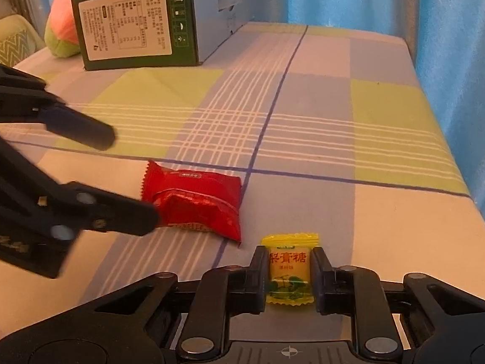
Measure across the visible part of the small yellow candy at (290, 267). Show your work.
Real size ~ 3.4 cm
Edges: (290, 233), (290, 306)
Size in pixels = 306 - 233 = 73 px
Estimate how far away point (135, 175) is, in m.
0.224
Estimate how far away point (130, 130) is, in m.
0.268
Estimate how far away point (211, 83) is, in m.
0.332
